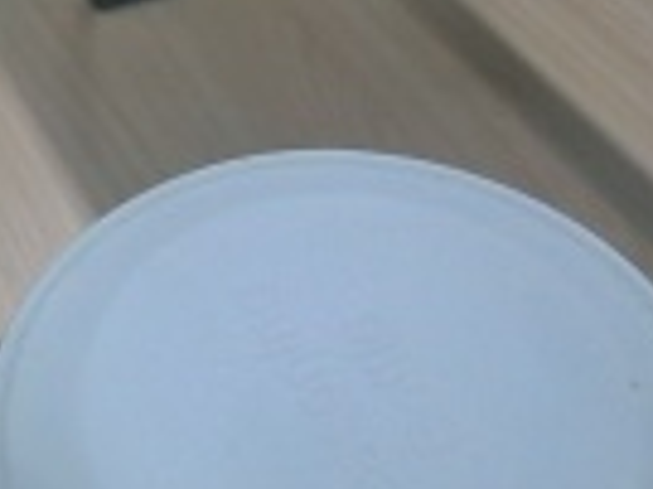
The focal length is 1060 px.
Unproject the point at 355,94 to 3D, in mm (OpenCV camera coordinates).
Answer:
(15, -89, 650)

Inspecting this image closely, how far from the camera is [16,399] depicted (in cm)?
8.2

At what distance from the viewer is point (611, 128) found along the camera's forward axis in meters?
0.65

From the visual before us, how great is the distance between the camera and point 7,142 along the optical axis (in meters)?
0.59

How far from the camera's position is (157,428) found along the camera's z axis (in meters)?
0.08

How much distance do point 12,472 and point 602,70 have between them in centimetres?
65.8

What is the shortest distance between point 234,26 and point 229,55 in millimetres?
29

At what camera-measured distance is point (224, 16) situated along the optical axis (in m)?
0.69

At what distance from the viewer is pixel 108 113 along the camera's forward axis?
61.4 centimetres

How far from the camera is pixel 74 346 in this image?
8.7cm

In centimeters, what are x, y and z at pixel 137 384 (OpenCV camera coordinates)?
(-1.6, 1.2, 8.5)

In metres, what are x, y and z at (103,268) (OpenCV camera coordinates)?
(-0.020, 0.002, 0.093)

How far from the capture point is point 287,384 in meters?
0.09

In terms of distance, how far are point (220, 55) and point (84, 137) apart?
0.369 ft

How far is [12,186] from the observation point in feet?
1.85
